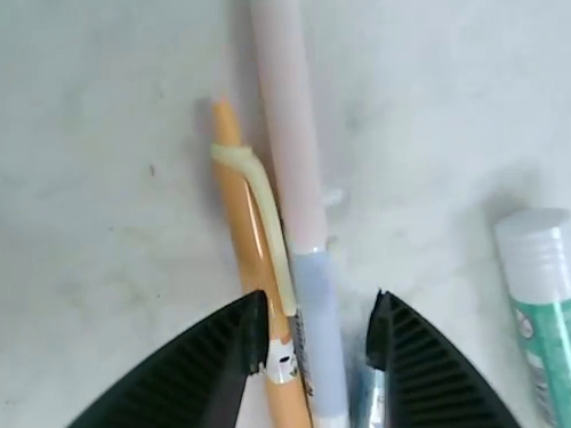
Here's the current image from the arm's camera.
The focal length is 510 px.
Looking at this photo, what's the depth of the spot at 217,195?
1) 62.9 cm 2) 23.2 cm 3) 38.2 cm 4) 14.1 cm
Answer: 4
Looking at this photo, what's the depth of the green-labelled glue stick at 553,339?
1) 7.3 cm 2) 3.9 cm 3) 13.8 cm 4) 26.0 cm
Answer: 3
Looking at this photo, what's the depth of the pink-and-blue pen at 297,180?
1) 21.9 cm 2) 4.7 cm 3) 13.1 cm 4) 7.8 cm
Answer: 3
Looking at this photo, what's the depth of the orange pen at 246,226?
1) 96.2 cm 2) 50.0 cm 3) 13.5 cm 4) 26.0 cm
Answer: 3
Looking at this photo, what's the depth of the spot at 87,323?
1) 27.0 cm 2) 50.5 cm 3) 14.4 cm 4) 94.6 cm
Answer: 3
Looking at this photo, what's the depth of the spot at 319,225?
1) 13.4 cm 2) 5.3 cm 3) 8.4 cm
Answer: 1
